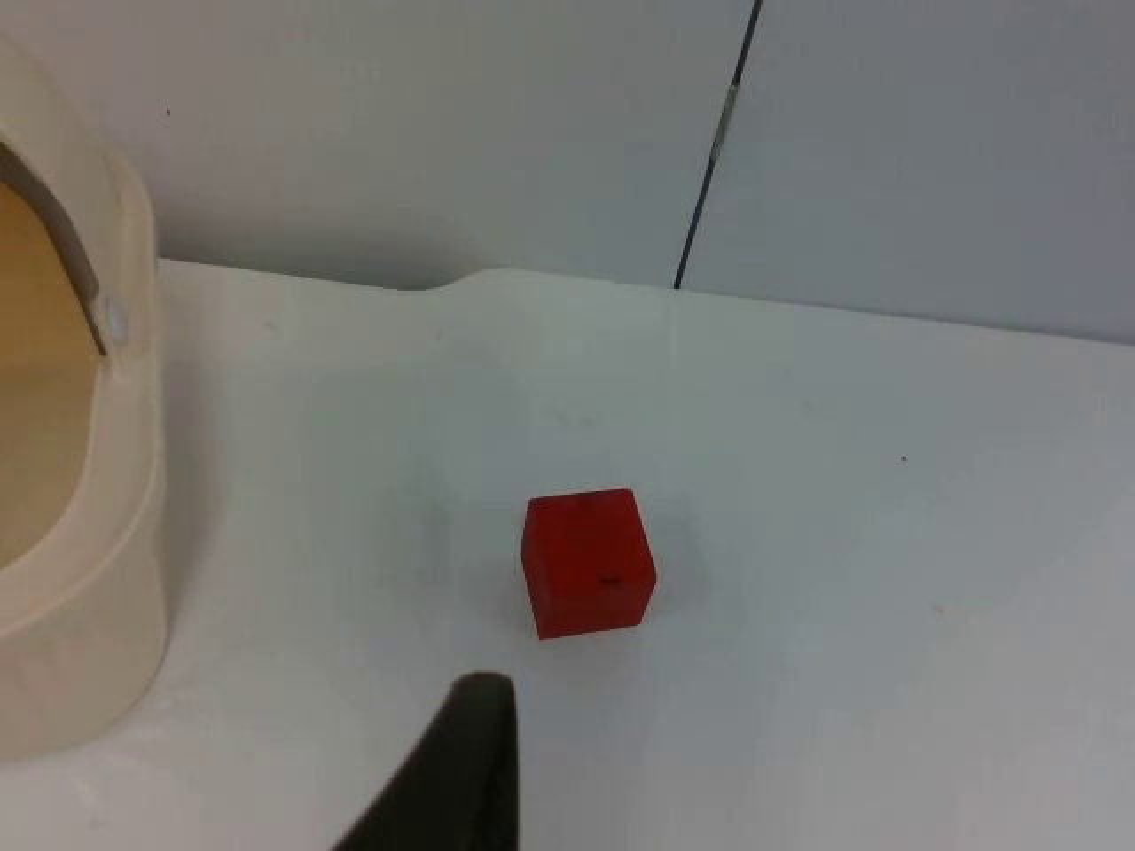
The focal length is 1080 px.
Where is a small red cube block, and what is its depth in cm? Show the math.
Position in the image: (586, 550)
Edge pixels: (578, 495), (598, 630)
Span in pixels = sqrt((598 - 578)**2 + (630 - 495)**2) = 136 px
Actual span ~ 6.5 cm
Distance from the camera = focal length * actual span / span in pixels = 1080 * 6.5 / 136 = 51.6 cm
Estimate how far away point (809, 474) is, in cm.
58.9
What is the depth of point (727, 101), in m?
0.55
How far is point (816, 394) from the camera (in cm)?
62.5
